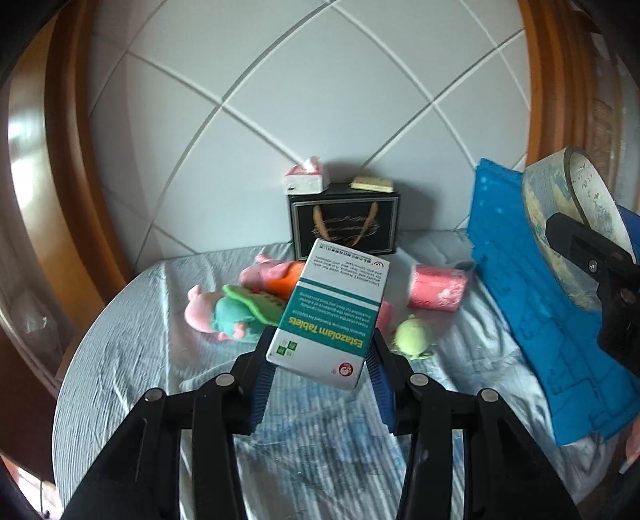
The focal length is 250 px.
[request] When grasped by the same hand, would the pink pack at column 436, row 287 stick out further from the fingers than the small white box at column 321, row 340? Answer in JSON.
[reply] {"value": "yes"}
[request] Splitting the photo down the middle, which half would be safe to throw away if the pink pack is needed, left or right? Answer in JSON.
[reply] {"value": "left"}
